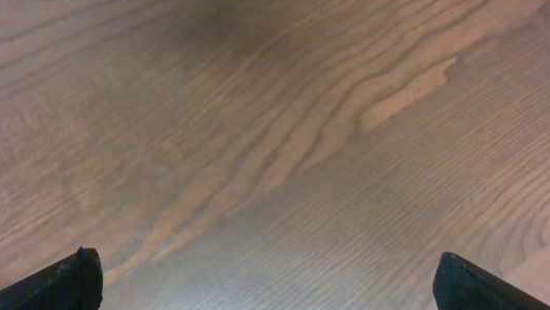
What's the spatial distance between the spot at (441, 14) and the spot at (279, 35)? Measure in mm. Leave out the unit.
165
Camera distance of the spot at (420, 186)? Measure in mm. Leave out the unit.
317
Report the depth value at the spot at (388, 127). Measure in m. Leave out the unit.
0.321
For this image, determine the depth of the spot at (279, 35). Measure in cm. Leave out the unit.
32.1
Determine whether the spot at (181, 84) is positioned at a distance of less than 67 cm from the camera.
Yes.
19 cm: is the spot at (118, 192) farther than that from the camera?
Yes.
